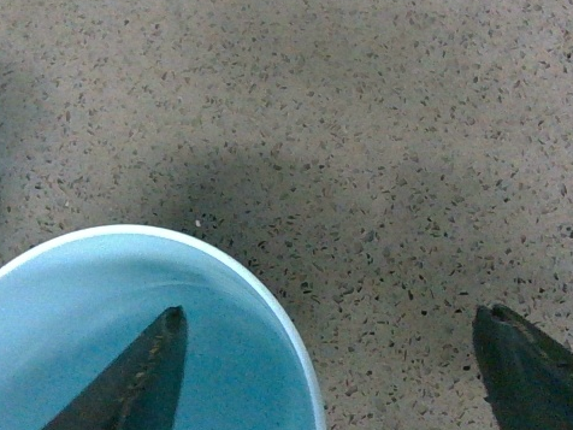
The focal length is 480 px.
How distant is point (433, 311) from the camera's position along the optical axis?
170 millimetres

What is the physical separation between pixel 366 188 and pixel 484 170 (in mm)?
45

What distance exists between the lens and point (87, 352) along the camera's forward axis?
134 mm

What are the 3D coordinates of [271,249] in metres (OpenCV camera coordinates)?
(-0.006, 0.013, 0.181)

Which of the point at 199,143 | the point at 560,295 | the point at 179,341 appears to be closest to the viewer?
the point at 179,341

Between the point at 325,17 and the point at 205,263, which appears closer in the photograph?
the point at 205,263

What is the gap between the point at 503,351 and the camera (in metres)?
0.088

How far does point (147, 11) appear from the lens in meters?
0.215

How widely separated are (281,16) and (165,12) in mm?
53

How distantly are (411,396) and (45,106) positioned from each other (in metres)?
0.189

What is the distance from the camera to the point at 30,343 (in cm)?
11.5

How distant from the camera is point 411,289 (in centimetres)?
17.2

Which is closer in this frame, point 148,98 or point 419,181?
point 419,181

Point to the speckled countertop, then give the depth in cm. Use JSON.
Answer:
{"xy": [372, 96], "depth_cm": 19.4}

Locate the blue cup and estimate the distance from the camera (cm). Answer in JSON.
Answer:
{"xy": [36, 336], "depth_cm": 11.6}

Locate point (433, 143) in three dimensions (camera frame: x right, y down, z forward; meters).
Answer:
(0.057, -0.028, 0.186)

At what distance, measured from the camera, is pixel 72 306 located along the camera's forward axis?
4.78 inches

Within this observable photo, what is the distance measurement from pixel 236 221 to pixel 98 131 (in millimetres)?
73

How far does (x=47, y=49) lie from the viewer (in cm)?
21.4
